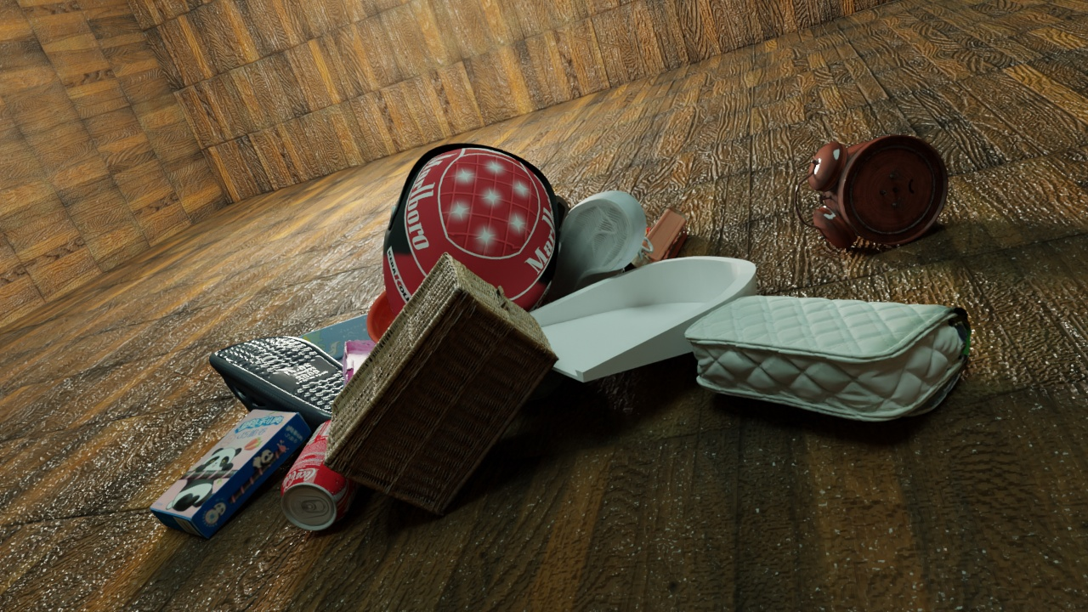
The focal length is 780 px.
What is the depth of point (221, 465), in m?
0.814
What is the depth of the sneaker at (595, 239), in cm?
92.5
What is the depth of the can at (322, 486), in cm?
73.4
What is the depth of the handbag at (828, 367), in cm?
64.0
